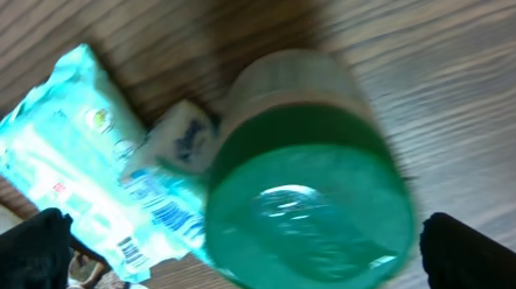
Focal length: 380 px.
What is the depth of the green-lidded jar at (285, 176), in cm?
11.0
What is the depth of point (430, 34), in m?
0.173
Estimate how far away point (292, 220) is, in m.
0.110
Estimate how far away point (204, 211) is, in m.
0.114
